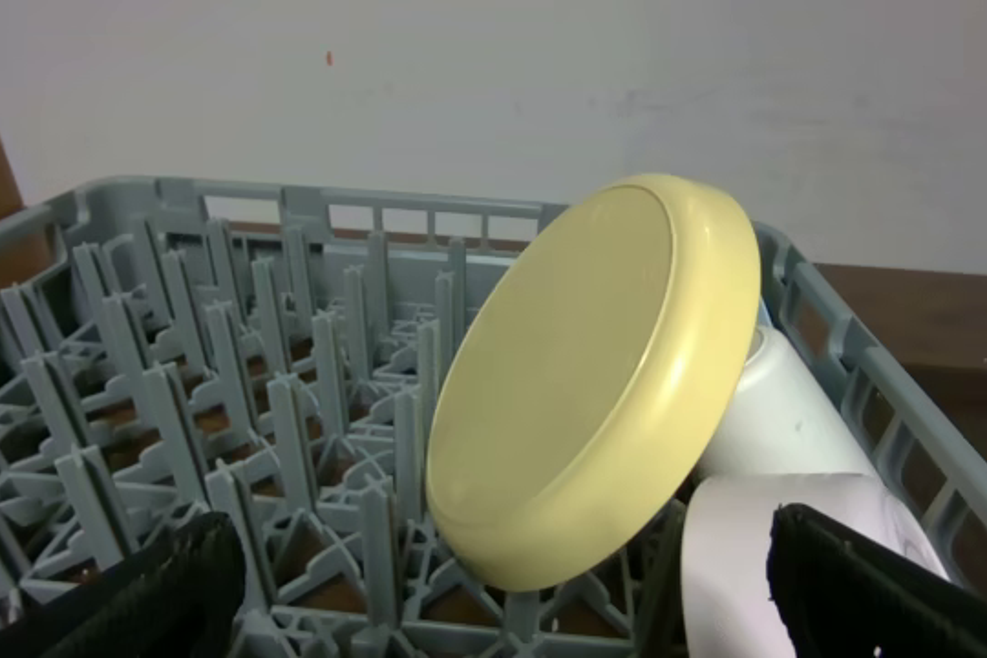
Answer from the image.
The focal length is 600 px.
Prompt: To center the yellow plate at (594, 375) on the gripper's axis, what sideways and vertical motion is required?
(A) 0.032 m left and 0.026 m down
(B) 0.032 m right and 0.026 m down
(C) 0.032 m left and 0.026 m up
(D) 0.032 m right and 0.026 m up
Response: B

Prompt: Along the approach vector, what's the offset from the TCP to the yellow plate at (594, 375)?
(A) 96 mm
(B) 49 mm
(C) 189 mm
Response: A

